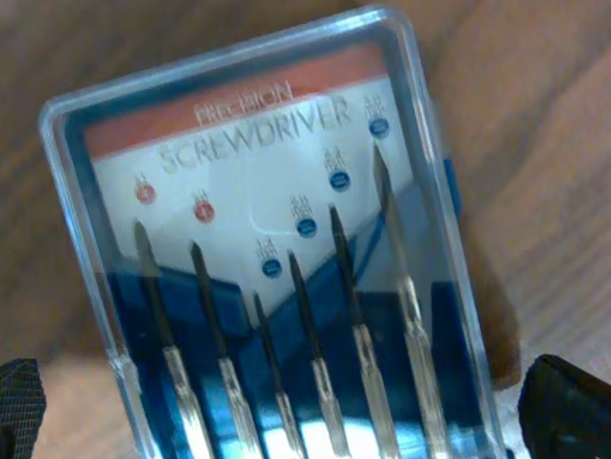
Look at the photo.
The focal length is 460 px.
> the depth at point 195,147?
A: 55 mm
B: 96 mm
B
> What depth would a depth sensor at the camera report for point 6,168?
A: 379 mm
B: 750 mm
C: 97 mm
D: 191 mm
C
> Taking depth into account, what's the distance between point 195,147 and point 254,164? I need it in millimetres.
13 mm
